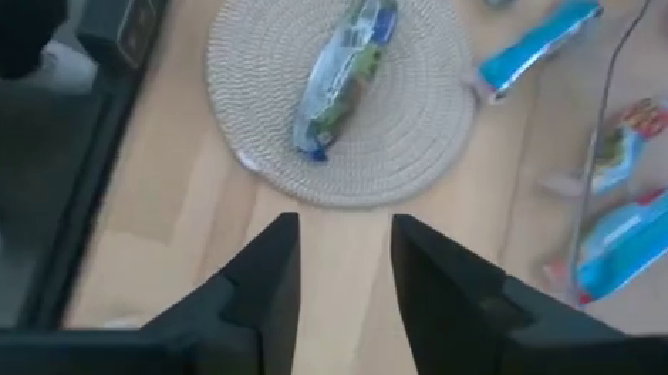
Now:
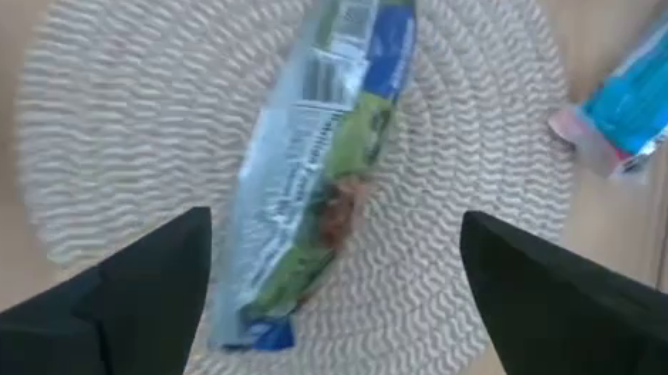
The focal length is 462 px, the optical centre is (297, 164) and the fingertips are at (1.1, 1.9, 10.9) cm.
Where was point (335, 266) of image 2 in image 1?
[352, 121]
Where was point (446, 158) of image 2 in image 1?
[409, 87]
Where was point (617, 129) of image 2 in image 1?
[492, 77]
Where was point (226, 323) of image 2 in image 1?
[300, 135]
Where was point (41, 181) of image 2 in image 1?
[216, 71]
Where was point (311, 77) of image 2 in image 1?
[347, 37]
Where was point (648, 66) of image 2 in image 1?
[509, 49]
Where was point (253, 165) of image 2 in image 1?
[316, 72]
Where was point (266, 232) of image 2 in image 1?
[321, 100]
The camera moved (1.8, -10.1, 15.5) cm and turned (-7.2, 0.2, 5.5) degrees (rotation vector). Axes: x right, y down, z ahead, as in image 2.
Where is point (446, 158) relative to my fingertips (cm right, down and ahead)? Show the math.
Match in image 1: (409, 87)
Lens distortion: small
With the camera's turn undone = (409, 87) rotated by (7.2, -0.2, -5.5) degrees = (400, 15)
Parallax in y = 15 − 158 = -143 px
Pixels from centre = 15 − 164 = -149 px
Depth = (focal length × move down − pixels from centre × move ahead) / parallax = (462 × (-10.1) − (-149) × 15.5) / (-143) = (-4666.2 − (-2309.5)) / (-143) = -2356.7 / (-143) = 16.5 cm
Right of the camera = (x − centre x) × depth / focal length = (446 − 297) × 16.5 / 462 = 5.3 cm
Down from the camera = (y − centre y) × depth / focal length = (158 − 164) × 16.5 / 462 = -0.2 cm
From the fingertips = (right, down, depth) − fingertips = (5.3, -0.2, 16.5) − (1.1, 1.9, 10.9) = (4.2, -2.1, 5.6) cm
Between the fingers? no
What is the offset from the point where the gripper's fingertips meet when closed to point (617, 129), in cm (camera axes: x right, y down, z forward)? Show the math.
Match in image 1: (492, 77)
Lens distortion: small
With the camera's turn undone = (492, 77) rotated by (7.2, -0.2, -5.5) degrees = (485, -4)
Parallax in y = -4 − 129 = -133 px
Pixels from centre = -4 − 164 = -168 px
Depth = (focal length × move down − pixels from centre × move ahead) / parallax = (462 × (-10.1) − (-168) × 15.5) / (-133) = (-4666.2 − (-2604)) / (-133) = -2062.2 / (-133) = 15.5 cm
Right of the camera ≈ 10.9 cm
Down from the camera ≈ -1.2 cm
From the fingertips = (right, down, depth) − fingertips = (10.9, -1.2, 15.5) − (1.1, 1.9, 10.9) = (9.8, -3.1, 4.6) cm
Between the fingers? no
